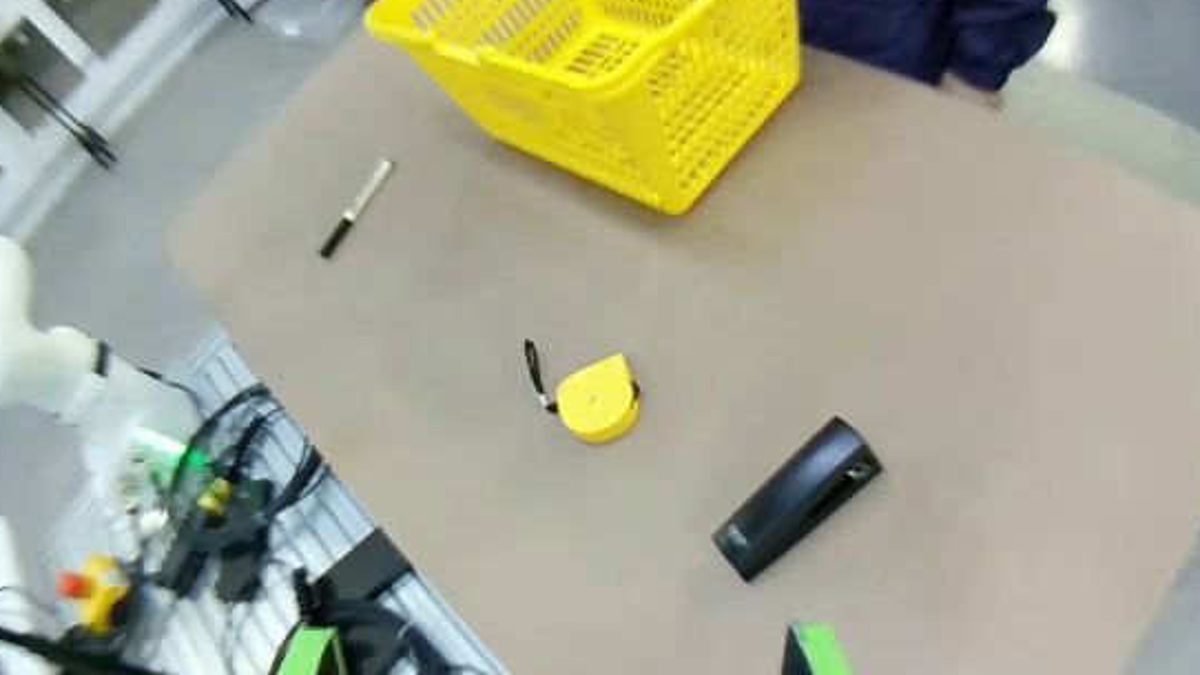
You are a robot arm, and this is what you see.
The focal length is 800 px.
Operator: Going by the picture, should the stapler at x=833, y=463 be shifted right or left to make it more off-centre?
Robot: right
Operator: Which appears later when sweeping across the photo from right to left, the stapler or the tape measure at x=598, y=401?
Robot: the tape measure
